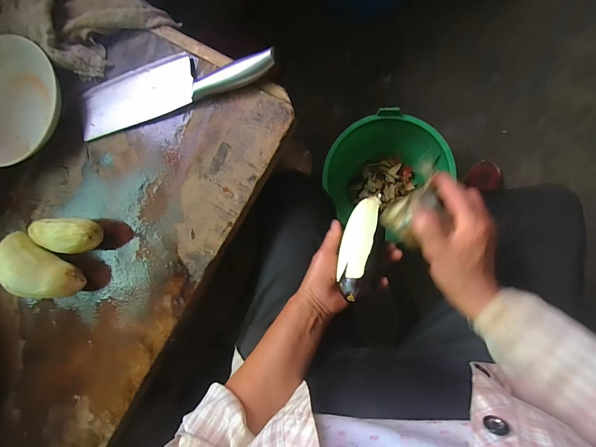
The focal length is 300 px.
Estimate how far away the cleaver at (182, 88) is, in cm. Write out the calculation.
Opposite edges: (82, 117), (272, 48)
True span ~ 26.2 cm
Span in the image = sqrt((272 - 82)**2 + (117 - 48)**2) = 202 px
Distance = focal length * true span / span in the image = 300 * 26.2 / 202 = 38.9 cm
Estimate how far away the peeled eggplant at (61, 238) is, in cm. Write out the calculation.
Opposite edges: (29, 236), (104, 234)
True span ~ 9.8 cm
Span in the image = sqrt((104 - 29)**2 + (236 - 234)**2) = 75 px
Distance = focal length * true span / span in the image = 300 * 9.8 / 75 = 39.2 cm
